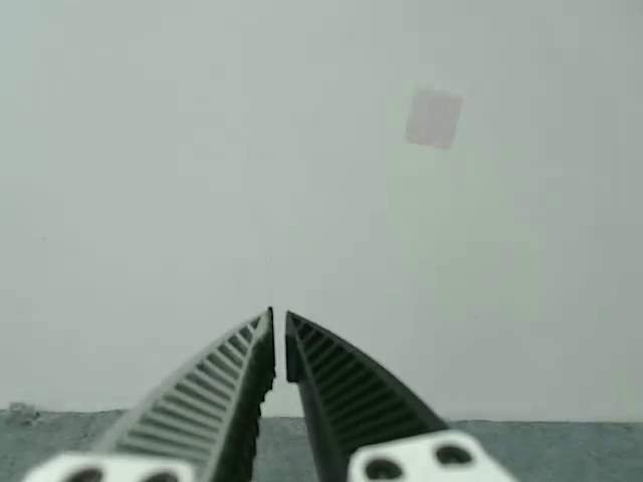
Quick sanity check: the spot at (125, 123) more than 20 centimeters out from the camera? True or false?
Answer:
true
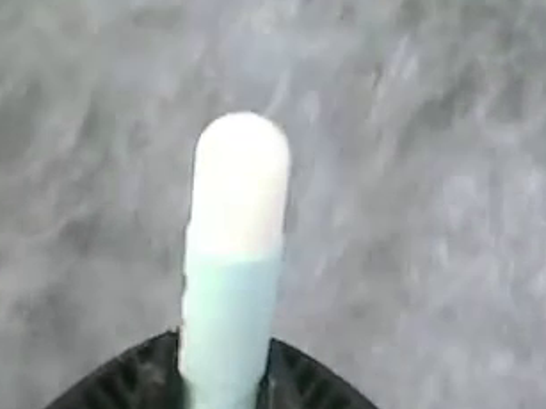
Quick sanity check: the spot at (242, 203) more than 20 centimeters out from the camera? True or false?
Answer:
false
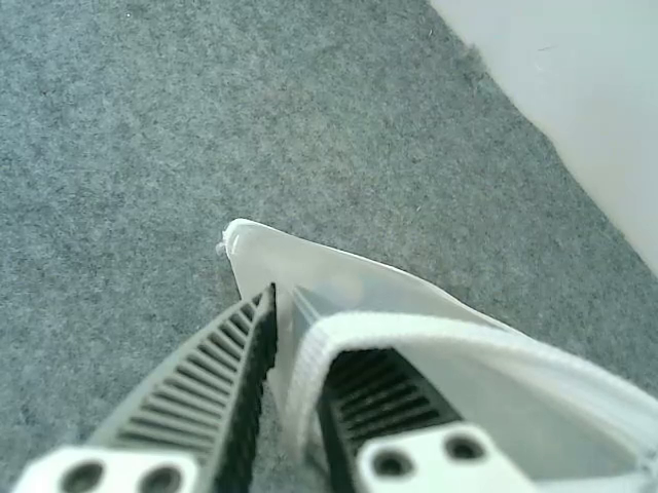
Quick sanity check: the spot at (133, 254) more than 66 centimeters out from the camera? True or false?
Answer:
false
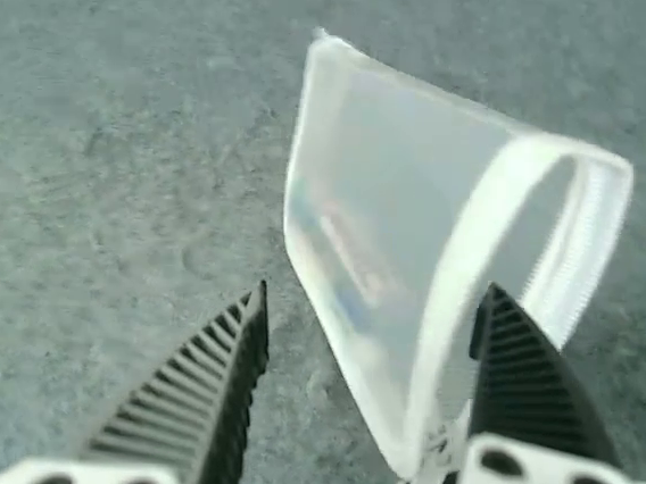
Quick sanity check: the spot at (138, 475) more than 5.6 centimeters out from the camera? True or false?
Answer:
true
